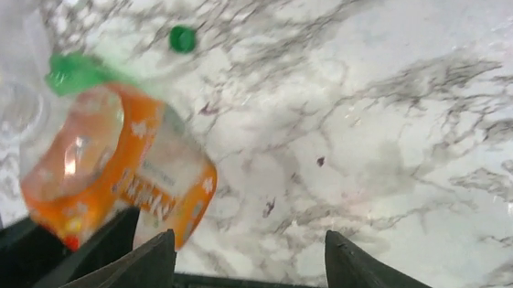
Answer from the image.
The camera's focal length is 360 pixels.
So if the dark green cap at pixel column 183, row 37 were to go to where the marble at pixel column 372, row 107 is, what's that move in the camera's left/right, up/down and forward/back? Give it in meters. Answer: right by 0.192 / down by 0.096 / back by 0.066
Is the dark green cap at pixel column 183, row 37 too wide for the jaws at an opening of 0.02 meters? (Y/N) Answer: Y
